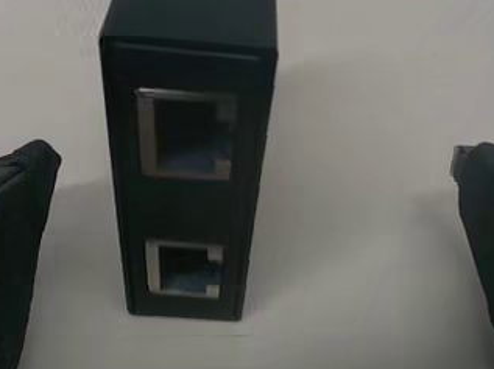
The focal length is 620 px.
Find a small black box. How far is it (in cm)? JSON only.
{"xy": [192, 87], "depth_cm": 6.9}
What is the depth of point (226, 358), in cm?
9.2
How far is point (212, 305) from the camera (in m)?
0.093
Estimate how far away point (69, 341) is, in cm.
9.4
